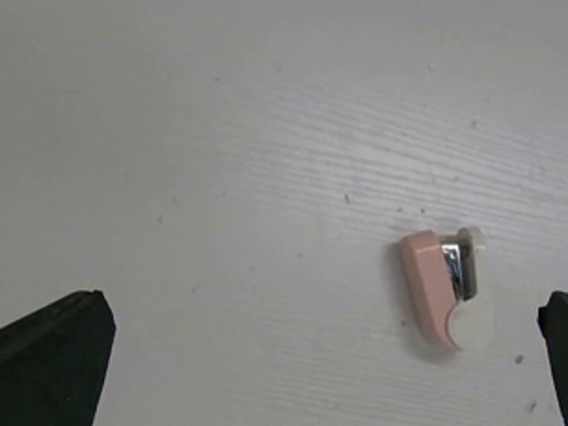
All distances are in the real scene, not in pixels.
distance between the spot at <64, 86> and the spot at <269, 185>: 11.2 cm
the spot at <395, 119> depth value: 40.3 cm
depth at the spot at <481, 21>: 42.4 cm
point-to-point distance the spot at <43, 93>–the spot at <449, 21>: 22.6 cm
depth to the spot at <269, 185>: 38.3 cm
the spot at <449, 21> observed depth: 42.0 cm
depth at the spot at <64, 86>: 37.4 cm
the spot at <43, 93> depth from viewpoint: 37.1 cm
